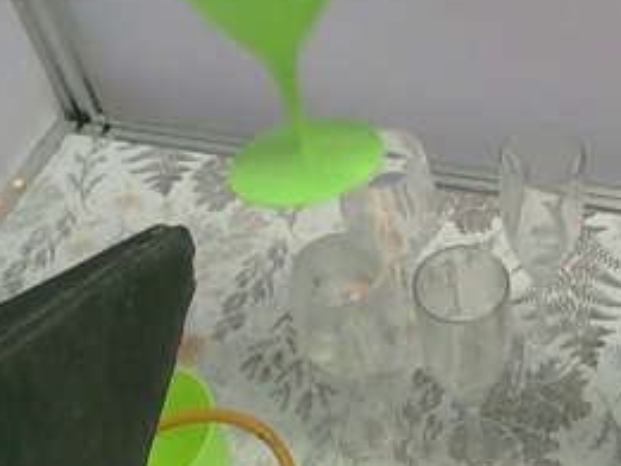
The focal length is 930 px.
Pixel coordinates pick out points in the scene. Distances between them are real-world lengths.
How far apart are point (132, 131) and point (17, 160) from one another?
4.27 inches

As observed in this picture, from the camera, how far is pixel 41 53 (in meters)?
0.958

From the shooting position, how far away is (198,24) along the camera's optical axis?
0.884 meters

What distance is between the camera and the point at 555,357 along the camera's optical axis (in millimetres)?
703

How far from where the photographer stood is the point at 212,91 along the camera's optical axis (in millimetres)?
950

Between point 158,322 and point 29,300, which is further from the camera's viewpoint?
point 158,322

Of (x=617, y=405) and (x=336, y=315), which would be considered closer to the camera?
(x=336, y=315)

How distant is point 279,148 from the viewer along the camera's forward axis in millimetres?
444

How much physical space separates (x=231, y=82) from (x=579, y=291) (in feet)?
1.321

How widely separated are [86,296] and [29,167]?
34.58 inches

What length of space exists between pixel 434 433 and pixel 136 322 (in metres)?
0.578

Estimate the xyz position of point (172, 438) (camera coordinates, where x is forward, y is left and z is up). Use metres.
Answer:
(0.549, 0.073, -0.112)

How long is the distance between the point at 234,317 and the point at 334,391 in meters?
0.113

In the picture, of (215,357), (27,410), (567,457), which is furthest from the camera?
(215,357)

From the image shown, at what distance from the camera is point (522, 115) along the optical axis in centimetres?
82.0

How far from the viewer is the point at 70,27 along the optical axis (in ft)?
3.113

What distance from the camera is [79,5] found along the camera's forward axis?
0.921 m

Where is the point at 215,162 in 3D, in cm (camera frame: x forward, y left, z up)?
(90.5, 8.7, 6.8)

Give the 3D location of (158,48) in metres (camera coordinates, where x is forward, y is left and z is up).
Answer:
(0.930, 0.146, 0.181)

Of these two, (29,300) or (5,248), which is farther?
(5,248)

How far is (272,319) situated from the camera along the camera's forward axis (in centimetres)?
77.8

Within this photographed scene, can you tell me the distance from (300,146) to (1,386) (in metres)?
0.345

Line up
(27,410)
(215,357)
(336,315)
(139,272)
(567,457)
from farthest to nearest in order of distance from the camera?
(215,357) > (567,457) > (336,315) > (139,272) > (27,410)
